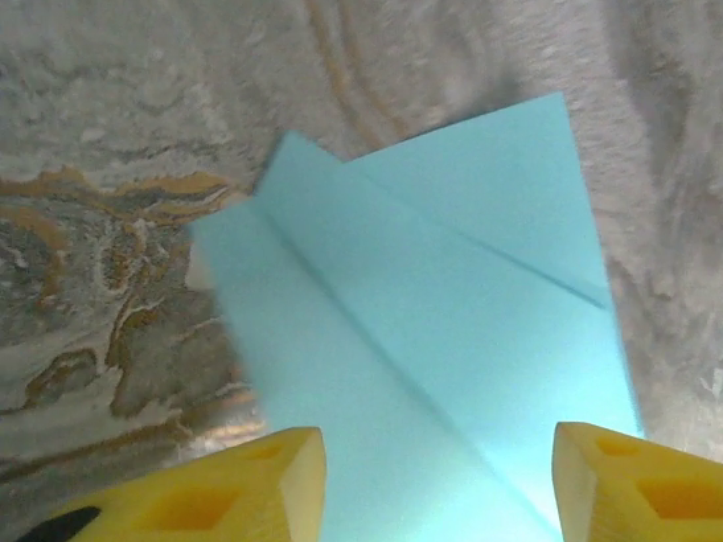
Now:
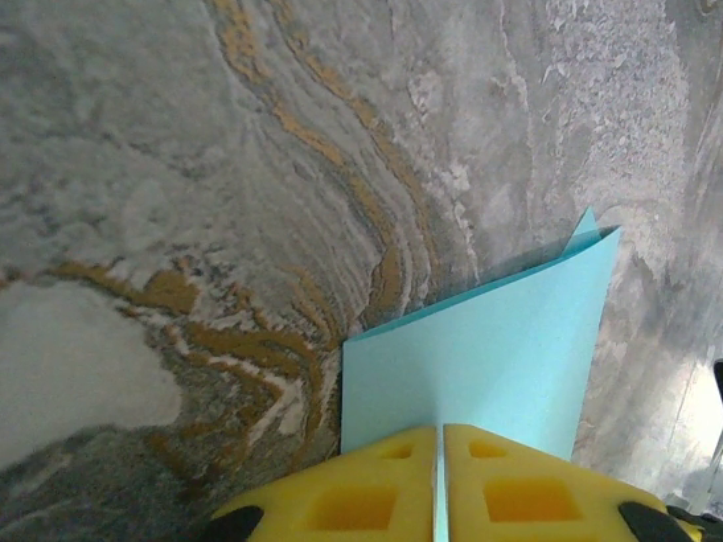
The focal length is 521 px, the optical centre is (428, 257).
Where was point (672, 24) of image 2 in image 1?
[622, 80]
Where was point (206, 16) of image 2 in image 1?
[323, 74]
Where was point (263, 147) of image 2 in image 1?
[345, 140]
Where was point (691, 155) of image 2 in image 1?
[660, 182]
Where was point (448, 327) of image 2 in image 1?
[453, 272]
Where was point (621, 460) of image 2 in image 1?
hidden
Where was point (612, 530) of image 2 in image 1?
on the gripper
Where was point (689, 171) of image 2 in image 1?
[659, 195]
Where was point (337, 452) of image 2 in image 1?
on the gripper
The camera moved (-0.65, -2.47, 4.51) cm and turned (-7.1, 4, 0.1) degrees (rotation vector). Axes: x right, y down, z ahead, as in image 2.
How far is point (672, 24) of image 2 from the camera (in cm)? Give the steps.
Match in image 1: (622, 80)
Lens distortion: small
Without the rotation = (622, 80) rotated by (7.1, -4, -0.1) degrees = (590, 9)
Shift in x = 590 - 672 = -82 px
Pixels from centre = 590 - 428 = 162 px
Depth = (focal length * move right - pixels from centre * move ahead) / shift = (521 * (-0.65) - 162 * 4.51) / (-82) = (-338.65 - 730.62) / (-82) = -1069.27 / (-82) = 13.0 cm
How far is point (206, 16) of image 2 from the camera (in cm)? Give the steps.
Match in image 1: (323, 74)
Lens distortion: small
Without the rotation = (323, 74) rotated by (7.1, -4, -0.1) degrees = (277, -6)
Shift in x = 277 - 206 = 71 px
Pixels from centre = 277 - 428 = -151 px
Depth = (focal length * move right - pixels from centre * move ahead) / shift = (521 * (-0.65) - (-151) * 4.51) / 71 = (-338.65 - (-681.01)) / 71 = 342.36 / 71 = 4.8 cm
